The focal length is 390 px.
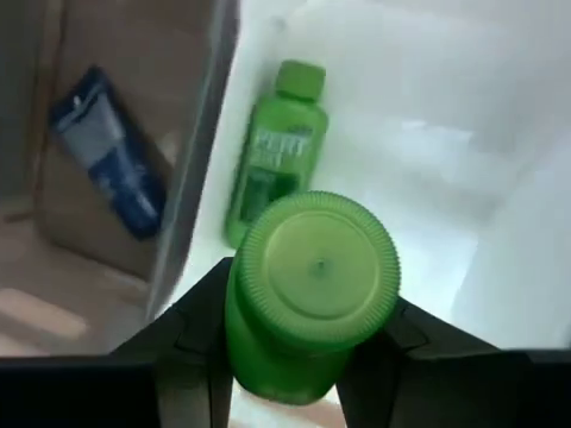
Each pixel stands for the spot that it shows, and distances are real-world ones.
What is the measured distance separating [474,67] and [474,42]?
0.011m

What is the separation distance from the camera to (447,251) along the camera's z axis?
20.8 centimetres

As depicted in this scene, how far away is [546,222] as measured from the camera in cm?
19.6

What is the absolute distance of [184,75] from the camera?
21.7 cm

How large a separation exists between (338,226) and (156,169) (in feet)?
0.574

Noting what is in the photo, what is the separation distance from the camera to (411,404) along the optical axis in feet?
0.207

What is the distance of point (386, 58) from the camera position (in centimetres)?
19.8

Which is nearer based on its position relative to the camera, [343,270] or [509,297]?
[343,270]

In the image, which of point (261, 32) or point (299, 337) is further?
point (261, 32)

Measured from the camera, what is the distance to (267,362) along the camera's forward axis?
0.070 metres

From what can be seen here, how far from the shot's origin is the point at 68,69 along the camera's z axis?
0.227 m

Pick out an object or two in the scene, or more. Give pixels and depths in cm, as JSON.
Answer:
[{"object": "white tray", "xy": [440, 156], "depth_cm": 20.2}]

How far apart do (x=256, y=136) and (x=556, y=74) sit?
138 millimetres

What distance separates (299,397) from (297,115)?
0.137 meters

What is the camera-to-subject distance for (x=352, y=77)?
0.662ft

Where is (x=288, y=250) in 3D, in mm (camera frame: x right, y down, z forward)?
(0, 6, 63)

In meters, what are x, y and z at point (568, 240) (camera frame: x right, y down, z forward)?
(0.132, 0.013, 0.195)

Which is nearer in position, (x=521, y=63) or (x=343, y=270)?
(x=343, y=270)
